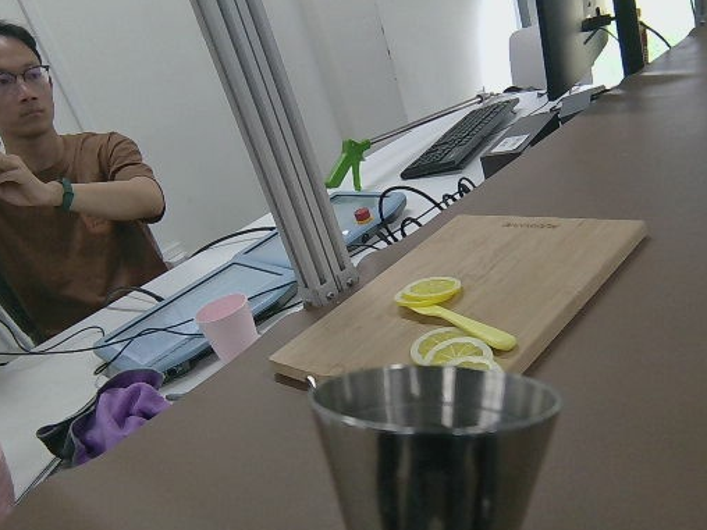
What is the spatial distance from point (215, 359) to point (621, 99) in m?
0.818

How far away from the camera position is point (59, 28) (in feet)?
7.811

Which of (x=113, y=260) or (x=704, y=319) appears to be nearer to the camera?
(x=704, y=319)

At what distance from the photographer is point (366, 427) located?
0.143 m

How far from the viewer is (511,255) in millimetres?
673

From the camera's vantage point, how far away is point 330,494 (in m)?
0.458

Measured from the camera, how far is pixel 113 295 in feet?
5.093

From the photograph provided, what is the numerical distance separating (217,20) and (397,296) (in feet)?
1.029

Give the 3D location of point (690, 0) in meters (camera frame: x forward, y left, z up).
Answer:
(1.413, -0.741, 0.581)

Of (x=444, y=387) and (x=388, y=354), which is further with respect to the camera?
(x=388, y=354)

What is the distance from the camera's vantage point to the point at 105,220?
1.530 metres

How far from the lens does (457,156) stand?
137.7 centimetres

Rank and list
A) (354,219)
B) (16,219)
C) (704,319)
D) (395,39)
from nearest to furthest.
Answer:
(704,319) → (354,219) → (16,219) → (395,39)

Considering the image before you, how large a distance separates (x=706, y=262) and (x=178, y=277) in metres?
0.989

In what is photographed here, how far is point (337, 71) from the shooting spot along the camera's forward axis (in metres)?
2.736

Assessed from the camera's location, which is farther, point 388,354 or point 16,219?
point 16,219

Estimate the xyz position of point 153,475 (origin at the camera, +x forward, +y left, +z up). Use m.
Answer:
(0.547, 0.169, -0.178)

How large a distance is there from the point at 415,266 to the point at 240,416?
10.10 inches

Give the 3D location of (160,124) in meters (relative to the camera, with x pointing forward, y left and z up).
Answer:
(2.660, 0.776, 0.566)

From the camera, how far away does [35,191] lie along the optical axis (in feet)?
4.083

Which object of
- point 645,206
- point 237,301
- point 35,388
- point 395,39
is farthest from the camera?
point 395,39

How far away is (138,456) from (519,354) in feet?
1.137

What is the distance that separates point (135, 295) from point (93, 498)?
2.608 feet
